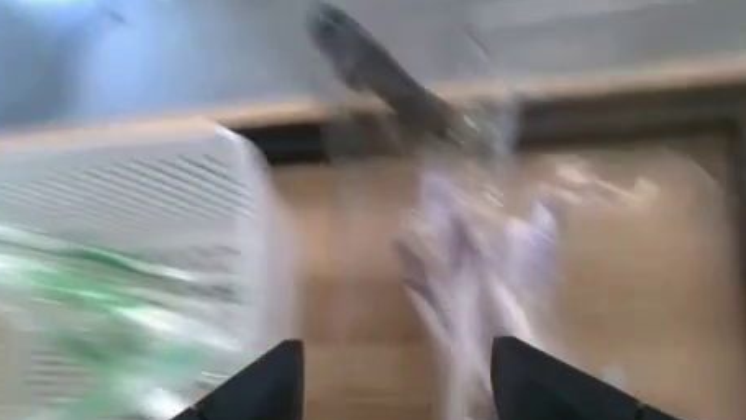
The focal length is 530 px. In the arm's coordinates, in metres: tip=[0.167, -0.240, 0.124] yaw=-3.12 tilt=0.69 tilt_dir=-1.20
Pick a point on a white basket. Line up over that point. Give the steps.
White basket: at (166, 199)
Spot straight below the gripper: (459, 388)
Gap right in the picture ≈ -0.138 m
Gap up in the picture ≈ 0.092 m
Picture right, in the arm's axes = (cos(yaw), sin(yaw)) = (cos(-3.12), sin(-3.12)) = (-1.000, -0.022)
Picture up, in the arm's axes = (-sin(yaw), cos(yaw)) = (0.022, -1.000)
Move = gap right × picture right + gap up × picture up = -0.138 × (-1.000, -0.022) + 0.092 × (0.022, -1.000) = (0.140, -0.089) m
Goal = tip + move = (0.167, -0.240) + (0.140, -0.089) = (0.307, -0.329) m
Length of the move = √(0.140² + (-0.089)²) = 0.166 m
Lined up already (within 0.02 m)? 0.166 ≥ 0.02, so no
